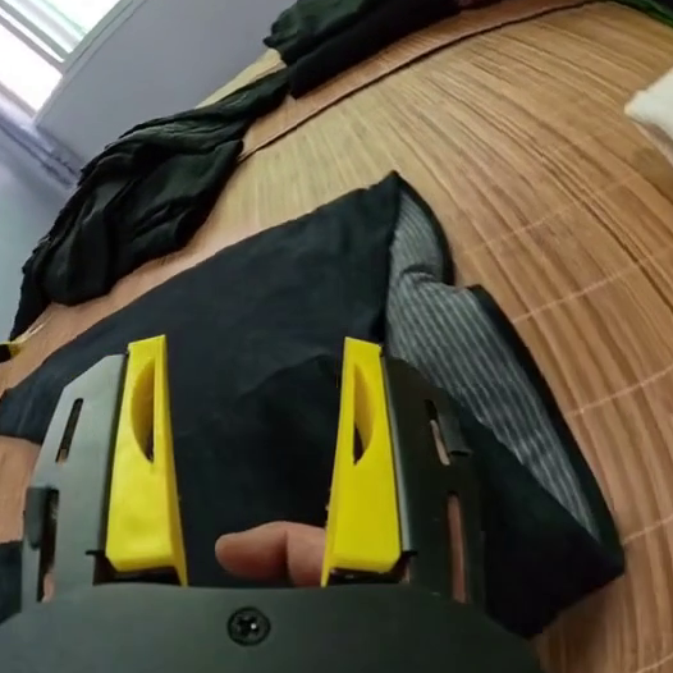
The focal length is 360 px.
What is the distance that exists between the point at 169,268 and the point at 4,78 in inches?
101.59

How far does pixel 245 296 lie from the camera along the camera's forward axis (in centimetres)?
33.3

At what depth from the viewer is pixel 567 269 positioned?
0.729 feet

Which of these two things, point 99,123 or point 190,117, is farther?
point 99,123

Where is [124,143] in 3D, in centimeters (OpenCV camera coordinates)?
(-43.8, -43.2, 62.2)

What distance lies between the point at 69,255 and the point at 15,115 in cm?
206.0

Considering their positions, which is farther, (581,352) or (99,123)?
(99,123)

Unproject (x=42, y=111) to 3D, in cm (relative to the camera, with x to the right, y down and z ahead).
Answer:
(-178.5, -151.8, 151.2)

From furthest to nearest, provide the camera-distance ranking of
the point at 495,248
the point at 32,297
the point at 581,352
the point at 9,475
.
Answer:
the point at 32,297 > the point at 9,475 > the point at 495,248 > the point at 581,352

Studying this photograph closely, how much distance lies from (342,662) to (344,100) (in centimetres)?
65.4

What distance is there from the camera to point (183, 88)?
163.0 cm

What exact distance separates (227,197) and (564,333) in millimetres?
529

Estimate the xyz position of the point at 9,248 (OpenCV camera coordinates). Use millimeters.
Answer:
(-1889, -567, 1485)

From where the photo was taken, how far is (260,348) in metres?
0.280

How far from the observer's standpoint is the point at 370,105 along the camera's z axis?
0.476 meters

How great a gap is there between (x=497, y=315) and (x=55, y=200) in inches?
109.29

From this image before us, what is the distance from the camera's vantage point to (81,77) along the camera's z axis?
4.691 feet

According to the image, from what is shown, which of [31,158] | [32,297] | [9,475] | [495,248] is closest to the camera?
[495,248]

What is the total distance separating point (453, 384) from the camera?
0.185 m

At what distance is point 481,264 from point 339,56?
58.9 centimetres

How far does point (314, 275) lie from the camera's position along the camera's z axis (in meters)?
0.297

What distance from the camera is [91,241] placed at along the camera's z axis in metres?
0.617

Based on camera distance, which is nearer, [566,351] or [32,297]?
[566,351]
